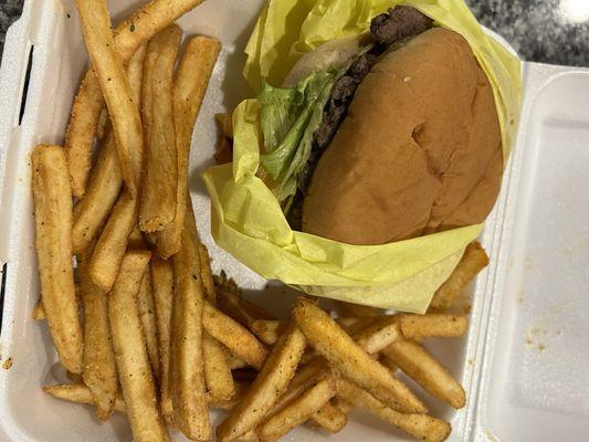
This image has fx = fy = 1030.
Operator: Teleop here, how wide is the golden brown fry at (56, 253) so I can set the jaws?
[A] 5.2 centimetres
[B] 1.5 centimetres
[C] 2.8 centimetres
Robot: B
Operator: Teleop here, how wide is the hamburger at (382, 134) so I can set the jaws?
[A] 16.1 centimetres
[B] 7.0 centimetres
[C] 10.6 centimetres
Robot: C
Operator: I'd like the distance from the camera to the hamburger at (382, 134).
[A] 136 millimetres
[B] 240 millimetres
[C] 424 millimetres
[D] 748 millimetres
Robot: C
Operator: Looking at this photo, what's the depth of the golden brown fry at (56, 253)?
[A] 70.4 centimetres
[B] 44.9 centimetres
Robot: B
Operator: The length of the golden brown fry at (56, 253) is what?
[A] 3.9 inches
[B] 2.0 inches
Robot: A
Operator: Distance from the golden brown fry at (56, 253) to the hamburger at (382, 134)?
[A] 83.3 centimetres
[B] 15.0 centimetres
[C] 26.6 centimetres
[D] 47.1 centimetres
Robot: B
